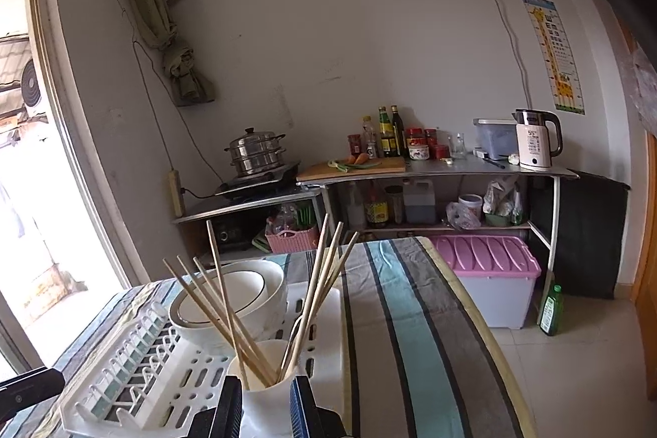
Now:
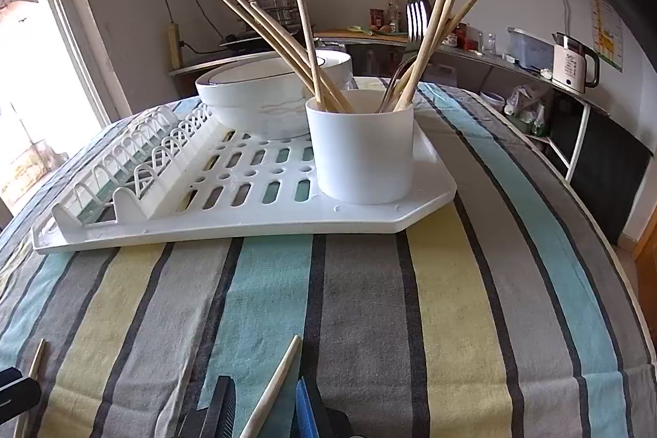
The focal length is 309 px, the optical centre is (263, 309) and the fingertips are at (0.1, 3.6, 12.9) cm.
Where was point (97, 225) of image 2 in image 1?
[107, 423]
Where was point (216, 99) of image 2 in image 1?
[182, 332]
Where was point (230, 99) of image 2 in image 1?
[191, 335]
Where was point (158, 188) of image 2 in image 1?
[147, 404]
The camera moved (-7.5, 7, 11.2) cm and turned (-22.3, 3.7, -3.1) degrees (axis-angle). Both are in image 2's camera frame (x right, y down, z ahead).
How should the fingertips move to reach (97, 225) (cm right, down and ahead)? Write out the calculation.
Match in image 1: (107, 423)
Lens distortion: too large to triangulate
Estimated depth ≈ 23.1 cm
Right of the camera ≈ -14.3 cm
Down from the camera ≈ -7.2 cm
Offset = (right, down, depth) - fingertips = (-14.3, -7.2, 23.1) - (0.1, 3.6, 12.9) = (-14.4, -10.8, 10.2) cm
Between the fingers? no
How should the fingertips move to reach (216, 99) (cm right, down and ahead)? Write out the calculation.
Match in image 1: (182, 332)
Lens distortion: too large to triangulate
Estimated depth ≈ 21.8 cm
Right of the camera ≈ -4.0 cm
Down from the camera ≈ -18.0 cm
Offset = (right, down, depth) - fingertips = (-4.0, -18.0, 21.8) - (0.1, 3.6, 12.9) = (-4.1, -21.6, 8.9) cm
Between the fingers? no
